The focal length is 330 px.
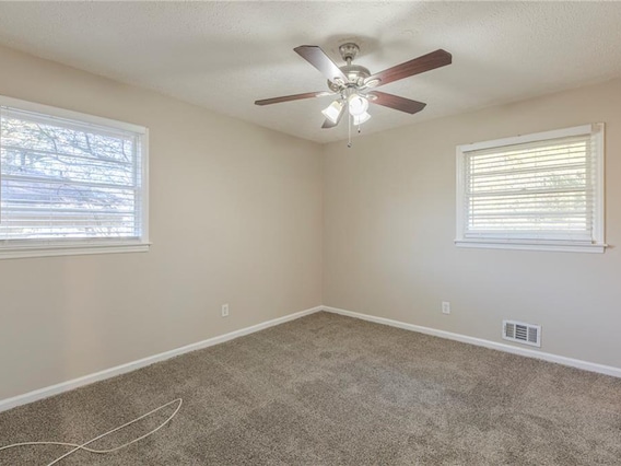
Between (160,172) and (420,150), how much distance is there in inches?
107

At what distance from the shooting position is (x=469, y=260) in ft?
11.3

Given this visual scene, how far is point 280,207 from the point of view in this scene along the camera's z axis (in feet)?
13.4

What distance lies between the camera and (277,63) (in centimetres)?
236

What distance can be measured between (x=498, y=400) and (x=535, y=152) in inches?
84.8

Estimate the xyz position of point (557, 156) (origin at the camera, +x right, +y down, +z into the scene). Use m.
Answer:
(2.15, -0.66, 2.96)

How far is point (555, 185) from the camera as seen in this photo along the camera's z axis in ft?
9.70

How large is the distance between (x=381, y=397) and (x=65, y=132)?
117 inches

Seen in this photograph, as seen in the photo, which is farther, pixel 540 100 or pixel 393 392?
pixel 540 100

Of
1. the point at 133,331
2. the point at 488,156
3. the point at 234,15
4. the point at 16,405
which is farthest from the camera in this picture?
the point at 488,156

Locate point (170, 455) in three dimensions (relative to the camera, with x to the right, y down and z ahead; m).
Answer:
(-0.75, 1.19, 1.76)

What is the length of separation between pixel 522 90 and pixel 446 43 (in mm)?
1182

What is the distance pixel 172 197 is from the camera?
9.91 ft

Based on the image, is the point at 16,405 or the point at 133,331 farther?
the point at 133,331

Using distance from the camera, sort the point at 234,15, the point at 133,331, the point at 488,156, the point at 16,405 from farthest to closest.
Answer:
the point at 488,156 → the point at 133,331 → the point at 16,405 → the point at 234,15

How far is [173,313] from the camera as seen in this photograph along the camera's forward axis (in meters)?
3.05

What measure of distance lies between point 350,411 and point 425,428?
464 mm

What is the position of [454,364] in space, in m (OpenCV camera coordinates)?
(1.25, 1.15, 2.93)

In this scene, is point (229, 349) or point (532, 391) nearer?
point (532, 391)

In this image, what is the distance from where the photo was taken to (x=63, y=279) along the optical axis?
2.39 metres

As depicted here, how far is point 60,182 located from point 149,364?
64.4 inches

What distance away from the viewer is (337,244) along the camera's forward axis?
14.9ft

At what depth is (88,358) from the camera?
251 centimetres
